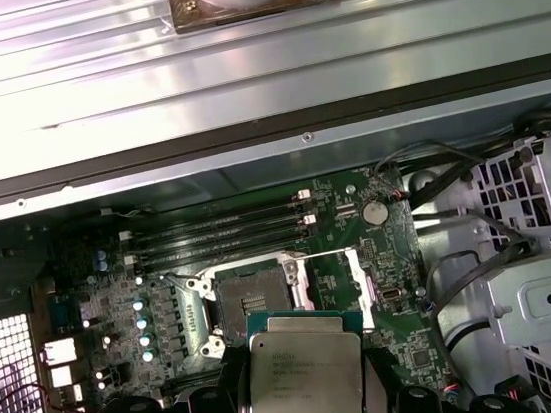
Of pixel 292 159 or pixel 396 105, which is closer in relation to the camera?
pixel 396 105

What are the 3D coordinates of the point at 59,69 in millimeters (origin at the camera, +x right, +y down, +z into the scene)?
(-207, -131, 379)

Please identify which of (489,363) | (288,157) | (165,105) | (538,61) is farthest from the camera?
(165,105)

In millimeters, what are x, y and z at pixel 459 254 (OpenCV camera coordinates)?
(138, 36, 293)

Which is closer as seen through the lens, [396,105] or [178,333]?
[396,105]

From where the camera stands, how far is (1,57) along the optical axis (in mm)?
382

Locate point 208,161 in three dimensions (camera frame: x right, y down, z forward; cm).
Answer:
(-3.1, -2.1, 18.4)

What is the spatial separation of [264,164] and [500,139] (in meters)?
0.194

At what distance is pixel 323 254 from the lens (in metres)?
0.298

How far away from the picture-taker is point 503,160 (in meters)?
0.286

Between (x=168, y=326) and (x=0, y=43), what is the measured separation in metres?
0.318

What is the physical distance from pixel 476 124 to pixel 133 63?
0.304m

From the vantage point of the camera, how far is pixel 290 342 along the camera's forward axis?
5.92 inches

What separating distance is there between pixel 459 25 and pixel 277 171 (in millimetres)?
236

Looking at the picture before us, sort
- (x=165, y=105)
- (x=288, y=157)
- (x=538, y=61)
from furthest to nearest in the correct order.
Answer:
(x=165, y=105)
(x=288, y=157)
(x=538, y=61)

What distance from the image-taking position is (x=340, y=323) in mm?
156

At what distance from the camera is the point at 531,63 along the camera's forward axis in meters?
0.183

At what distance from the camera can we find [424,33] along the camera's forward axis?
1.191ft

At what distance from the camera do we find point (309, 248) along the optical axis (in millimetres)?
327

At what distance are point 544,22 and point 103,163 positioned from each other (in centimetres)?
40.1

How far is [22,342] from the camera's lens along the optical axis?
11.13 inches

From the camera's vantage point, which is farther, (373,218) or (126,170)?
(373,218)

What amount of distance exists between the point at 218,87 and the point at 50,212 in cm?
18.6
